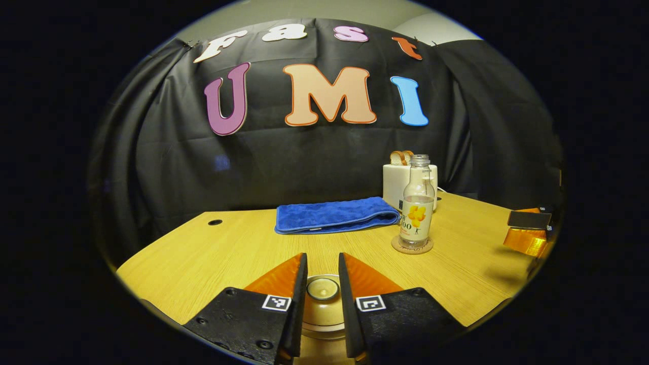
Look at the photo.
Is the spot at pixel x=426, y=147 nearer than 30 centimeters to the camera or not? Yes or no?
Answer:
No.
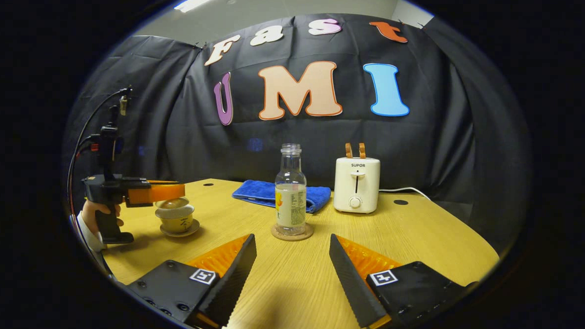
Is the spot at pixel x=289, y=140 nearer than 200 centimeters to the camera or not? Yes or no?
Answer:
Yes.
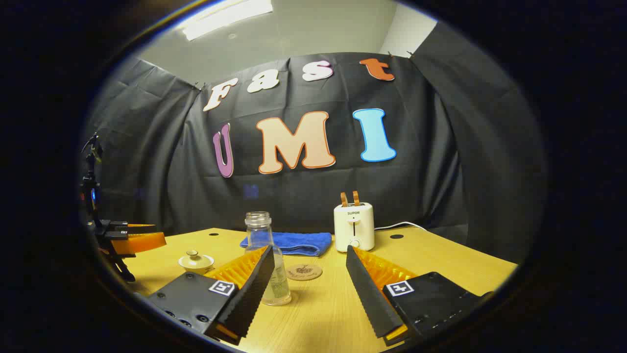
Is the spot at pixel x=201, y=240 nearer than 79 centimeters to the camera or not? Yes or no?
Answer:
Yes.
